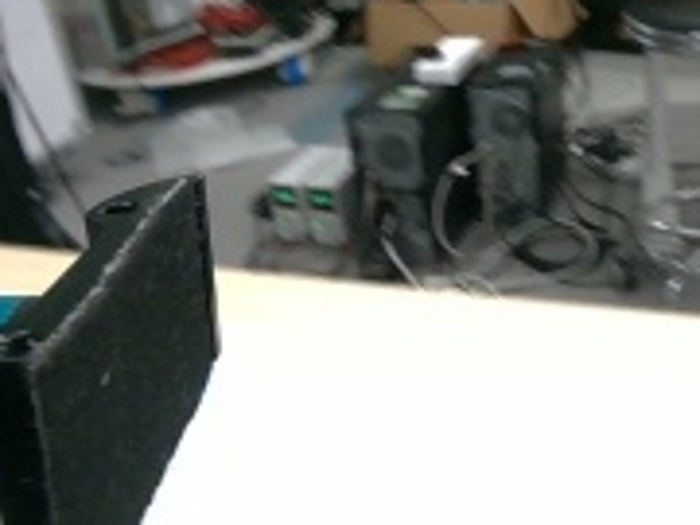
| measured depth of the spot at 433,149 | 1.67 meters. |
| measured depth of the spot at 460,250 | 1.80 meters. |
| measured depth of the spot at 367,499 | 0.40 meters. |
| measured depth of the spot at 418,200 | 1.70 meters. |
| measured depth of the spot at 235,60 | 2.89 meters. |
